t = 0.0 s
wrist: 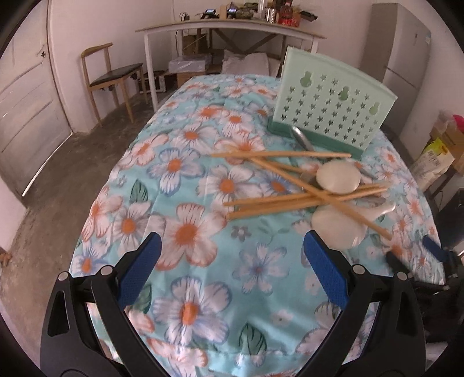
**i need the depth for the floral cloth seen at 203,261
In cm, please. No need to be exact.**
14

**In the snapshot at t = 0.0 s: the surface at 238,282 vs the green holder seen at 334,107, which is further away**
green holder seen at 334,107

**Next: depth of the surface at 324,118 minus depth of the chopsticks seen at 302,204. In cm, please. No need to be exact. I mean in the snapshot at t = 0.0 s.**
6

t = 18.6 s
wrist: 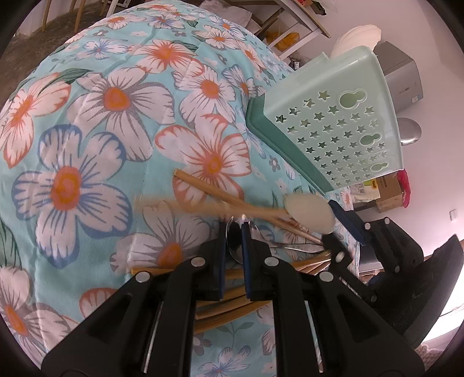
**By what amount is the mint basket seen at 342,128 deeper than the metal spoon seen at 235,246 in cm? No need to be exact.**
4

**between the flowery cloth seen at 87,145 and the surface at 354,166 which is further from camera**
surface at 354,166

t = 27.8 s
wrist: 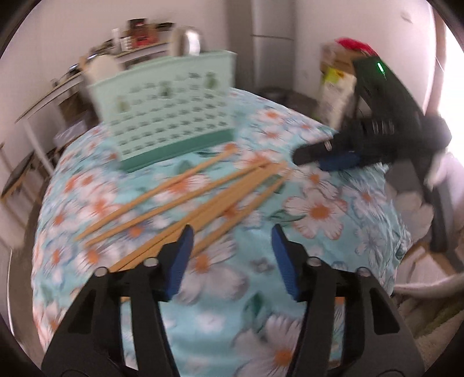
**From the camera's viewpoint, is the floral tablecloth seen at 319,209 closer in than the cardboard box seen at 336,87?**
yes

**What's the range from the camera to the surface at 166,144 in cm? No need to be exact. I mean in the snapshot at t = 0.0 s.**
22

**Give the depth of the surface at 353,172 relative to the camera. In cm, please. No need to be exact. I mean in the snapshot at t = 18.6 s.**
20

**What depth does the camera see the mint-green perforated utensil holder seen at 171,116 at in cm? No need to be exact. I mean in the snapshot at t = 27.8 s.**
22

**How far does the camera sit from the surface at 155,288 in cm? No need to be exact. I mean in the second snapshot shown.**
6

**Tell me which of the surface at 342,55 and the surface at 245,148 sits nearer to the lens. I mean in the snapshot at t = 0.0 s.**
surface at 245,148

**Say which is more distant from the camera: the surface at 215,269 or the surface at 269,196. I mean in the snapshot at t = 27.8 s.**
surface at 269,196

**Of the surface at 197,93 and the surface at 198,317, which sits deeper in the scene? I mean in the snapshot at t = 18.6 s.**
surface at 197,93

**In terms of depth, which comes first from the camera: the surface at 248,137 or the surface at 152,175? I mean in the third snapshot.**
surface at 152,175

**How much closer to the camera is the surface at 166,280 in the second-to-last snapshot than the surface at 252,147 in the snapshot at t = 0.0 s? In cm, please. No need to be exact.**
16

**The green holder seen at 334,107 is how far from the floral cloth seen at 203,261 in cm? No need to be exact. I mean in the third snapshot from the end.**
26

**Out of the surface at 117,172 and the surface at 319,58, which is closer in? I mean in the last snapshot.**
surface at 117,172

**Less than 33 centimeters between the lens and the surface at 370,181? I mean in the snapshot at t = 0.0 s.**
yes

